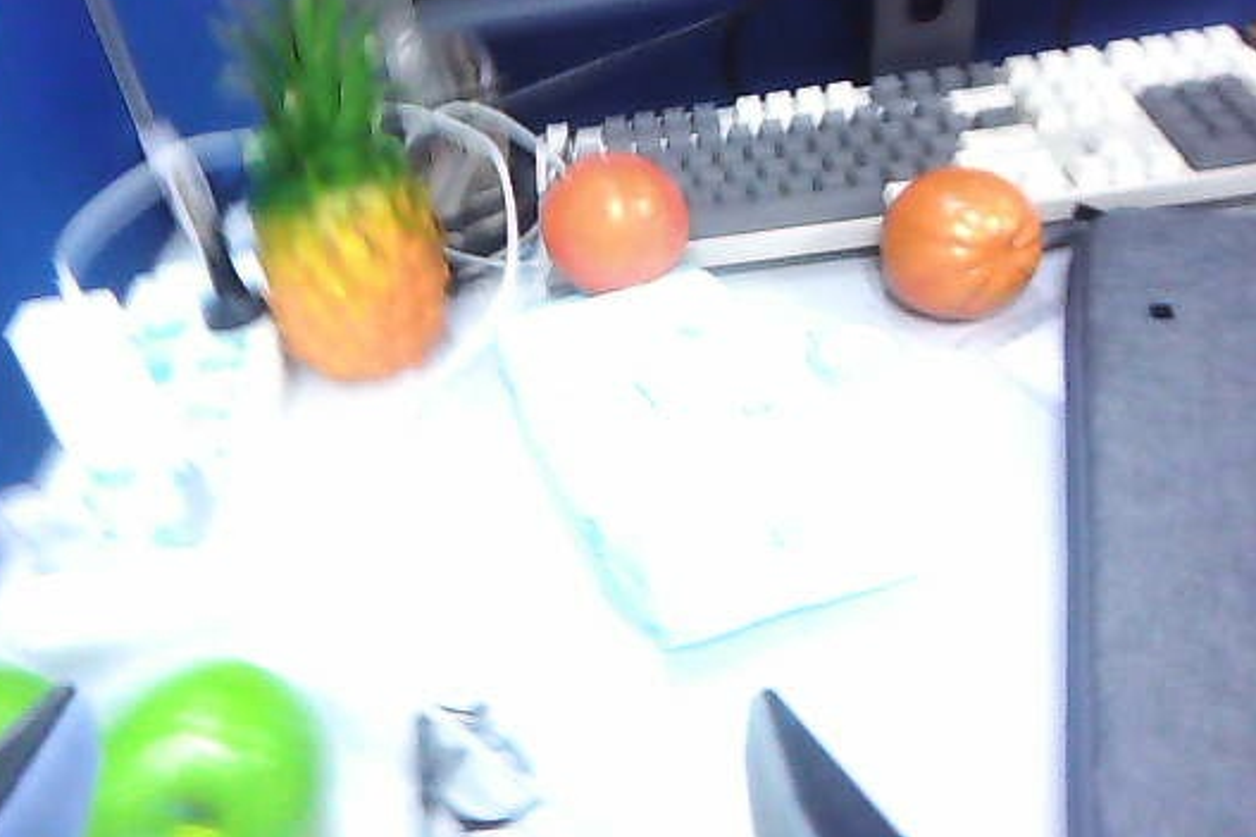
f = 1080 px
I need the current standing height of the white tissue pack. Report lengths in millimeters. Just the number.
42
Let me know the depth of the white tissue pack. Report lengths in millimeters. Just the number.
441
